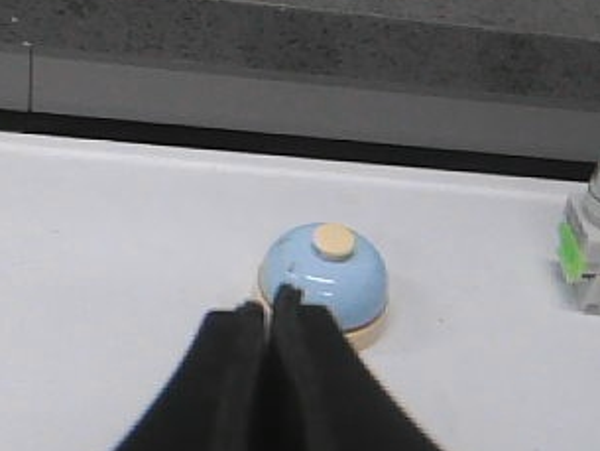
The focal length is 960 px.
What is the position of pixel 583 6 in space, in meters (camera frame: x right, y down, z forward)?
(0.160, -0.124, 0.545)

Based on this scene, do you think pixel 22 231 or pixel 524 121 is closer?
pixel 22 231

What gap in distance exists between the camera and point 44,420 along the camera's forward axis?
1.253 feet

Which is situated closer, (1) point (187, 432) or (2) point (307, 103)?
(1) point (187, 432)

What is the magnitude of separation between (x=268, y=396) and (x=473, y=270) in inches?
15.67

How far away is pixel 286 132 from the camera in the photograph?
551 mm

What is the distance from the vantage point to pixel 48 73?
50.9 centimetres

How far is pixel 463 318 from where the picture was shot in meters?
0.470

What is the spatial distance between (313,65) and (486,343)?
16.8cm

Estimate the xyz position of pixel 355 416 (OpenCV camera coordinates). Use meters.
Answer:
(0.005, 0.018, 0.092)

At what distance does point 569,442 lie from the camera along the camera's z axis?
42.1 cm

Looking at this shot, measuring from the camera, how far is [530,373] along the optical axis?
1.474 ft

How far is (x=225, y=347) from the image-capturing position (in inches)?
4.41

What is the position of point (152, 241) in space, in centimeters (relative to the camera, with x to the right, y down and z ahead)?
(-7.3, 0.8, 47.4)

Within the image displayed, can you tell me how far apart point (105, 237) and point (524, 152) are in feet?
0.828

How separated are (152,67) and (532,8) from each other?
21.2 centimetres

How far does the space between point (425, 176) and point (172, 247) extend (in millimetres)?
165

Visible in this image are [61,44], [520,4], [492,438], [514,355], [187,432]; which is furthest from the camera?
[520,4]

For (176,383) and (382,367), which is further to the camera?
(382,367)

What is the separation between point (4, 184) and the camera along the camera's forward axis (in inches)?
19.21

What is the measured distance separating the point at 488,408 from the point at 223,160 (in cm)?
20.1

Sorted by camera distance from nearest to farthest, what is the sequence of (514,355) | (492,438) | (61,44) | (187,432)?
(187,432), (492,438), (514,355), (61,44)

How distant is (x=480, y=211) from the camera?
54.1 centimetres
